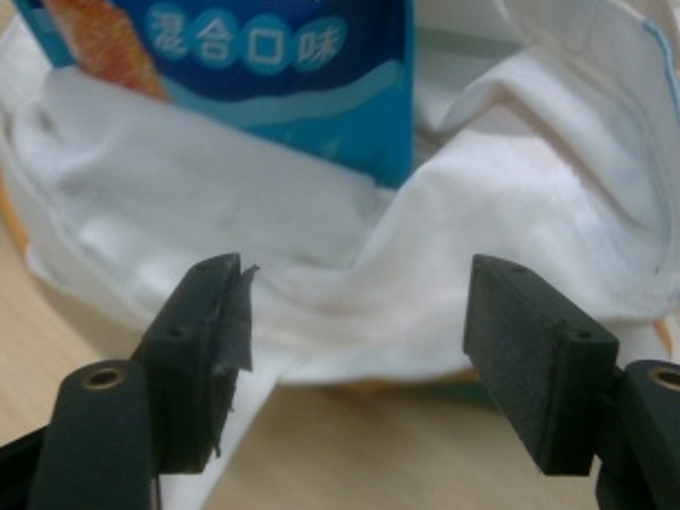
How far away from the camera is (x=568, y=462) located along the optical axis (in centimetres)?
7.3

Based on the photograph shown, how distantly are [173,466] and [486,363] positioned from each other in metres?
0.058

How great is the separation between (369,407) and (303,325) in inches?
1.52

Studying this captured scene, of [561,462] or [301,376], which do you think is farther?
[301,376]

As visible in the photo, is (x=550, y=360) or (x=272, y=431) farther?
(x=272, y=431)

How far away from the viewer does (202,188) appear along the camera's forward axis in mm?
194

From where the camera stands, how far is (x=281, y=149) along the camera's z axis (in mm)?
197

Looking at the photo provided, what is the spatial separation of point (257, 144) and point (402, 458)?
0.431ft

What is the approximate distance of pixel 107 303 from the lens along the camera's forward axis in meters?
0.187

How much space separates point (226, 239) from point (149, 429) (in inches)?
5.66

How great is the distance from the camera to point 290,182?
0.646 ft

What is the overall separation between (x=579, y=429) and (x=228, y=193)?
0.155 m

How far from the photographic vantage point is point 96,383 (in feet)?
0.210

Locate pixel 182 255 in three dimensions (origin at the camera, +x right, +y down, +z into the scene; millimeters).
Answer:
(-65, 0, 192)

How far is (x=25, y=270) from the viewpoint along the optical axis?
0.701 ft

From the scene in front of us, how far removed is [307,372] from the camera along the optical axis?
6.62 inches

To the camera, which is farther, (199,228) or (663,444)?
(199,228)

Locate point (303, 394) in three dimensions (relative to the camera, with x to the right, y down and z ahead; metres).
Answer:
(-0.014, 0.052, 0.180)

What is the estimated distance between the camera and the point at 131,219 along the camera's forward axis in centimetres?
19.3

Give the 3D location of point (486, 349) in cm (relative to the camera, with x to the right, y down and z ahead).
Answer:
(2.7, 1.8, 9.2)
